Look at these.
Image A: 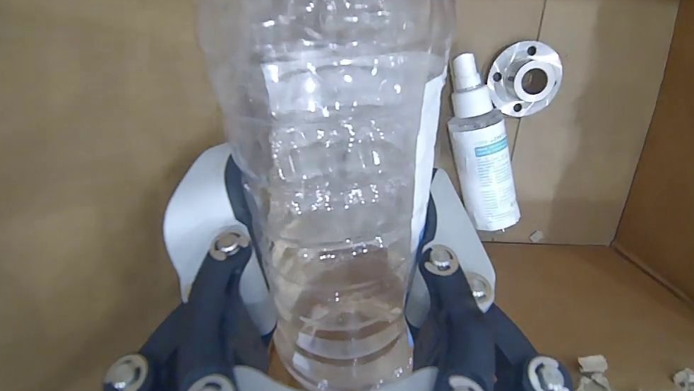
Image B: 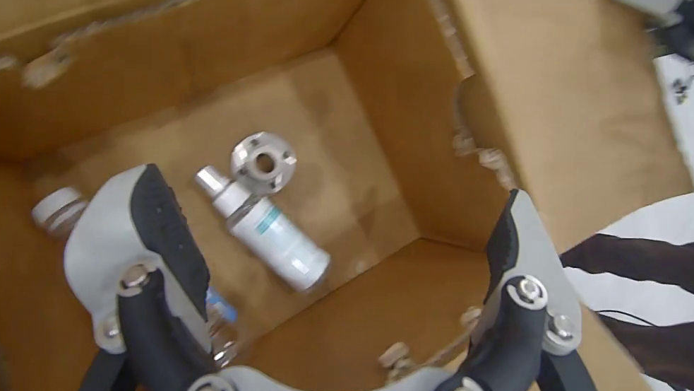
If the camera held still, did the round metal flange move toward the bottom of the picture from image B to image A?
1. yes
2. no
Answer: 2
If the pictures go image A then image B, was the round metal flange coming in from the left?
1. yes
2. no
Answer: 2
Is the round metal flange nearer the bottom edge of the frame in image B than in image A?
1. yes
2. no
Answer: 1
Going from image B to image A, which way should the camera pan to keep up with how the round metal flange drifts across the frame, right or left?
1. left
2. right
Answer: 2
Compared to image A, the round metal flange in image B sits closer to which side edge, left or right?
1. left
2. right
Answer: 1
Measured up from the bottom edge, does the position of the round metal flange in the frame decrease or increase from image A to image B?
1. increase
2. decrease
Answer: 2
